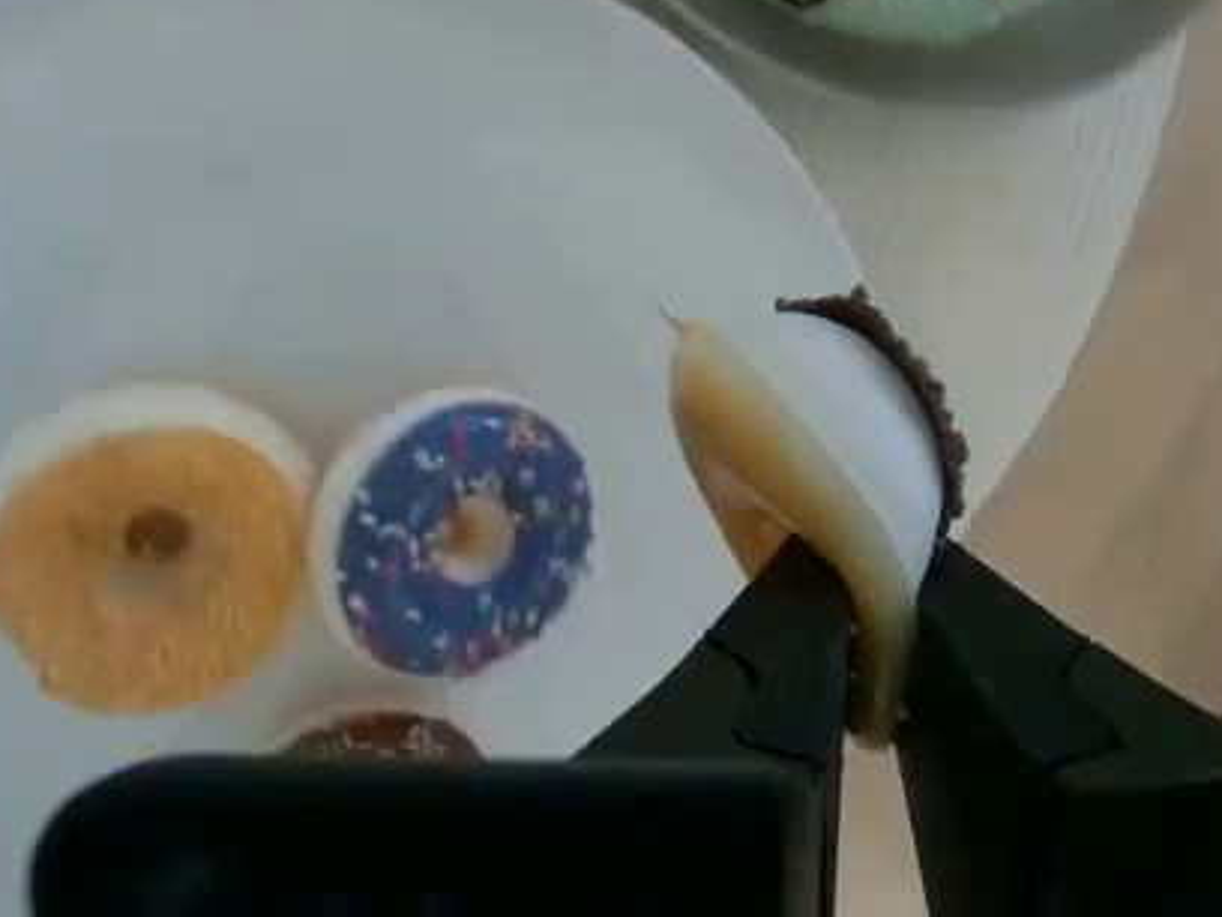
What width must the gripper clear to close on the small donut at (453, 498)? (Unit: inches) Tell me briefly.
Answer: Something like 1.8 inches.
Tell me how far into the scene the small donut at (453, 498) sits, measured from the camera. (Unit: inches) Answer in a sentence.
Answer: That's 6.1 inches.
